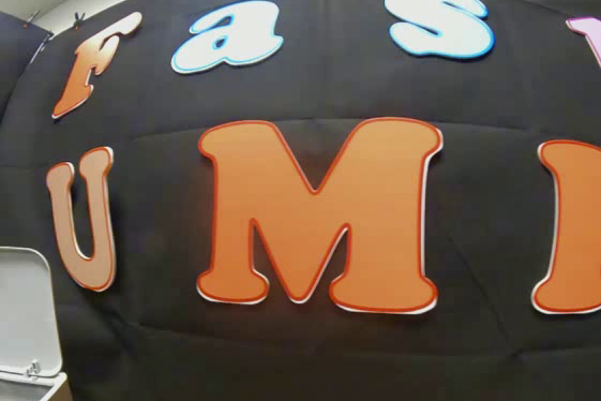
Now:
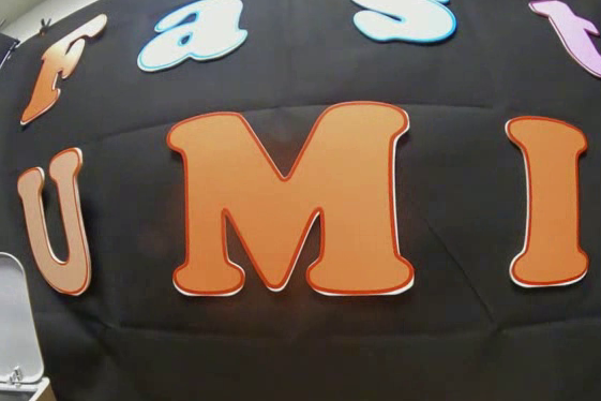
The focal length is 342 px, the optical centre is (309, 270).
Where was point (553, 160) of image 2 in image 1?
[584, 185]
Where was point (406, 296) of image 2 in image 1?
[427, 316]
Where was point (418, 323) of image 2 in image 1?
[437, 343]
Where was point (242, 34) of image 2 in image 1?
[278, 41]
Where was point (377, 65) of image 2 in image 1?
[412, 80]
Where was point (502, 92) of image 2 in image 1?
[537, 113]
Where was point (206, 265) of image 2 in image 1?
[230, 272]
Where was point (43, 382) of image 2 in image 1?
[60, 377]
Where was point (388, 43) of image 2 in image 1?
[424, 57]
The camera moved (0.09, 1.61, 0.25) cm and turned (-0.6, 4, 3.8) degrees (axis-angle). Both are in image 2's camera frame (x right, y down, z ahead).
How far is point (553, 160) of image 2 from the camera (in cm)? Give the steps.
Match in image 1: (584, 185)
Lens distortion: too large to triangulate
Depth by eye: about 39.8 cm
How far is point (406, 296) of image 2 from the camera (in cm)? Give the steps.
Match in image 1: (427, 316)
Lens distortion: too large to triangulate
Depth by eye: about 45.9 cm
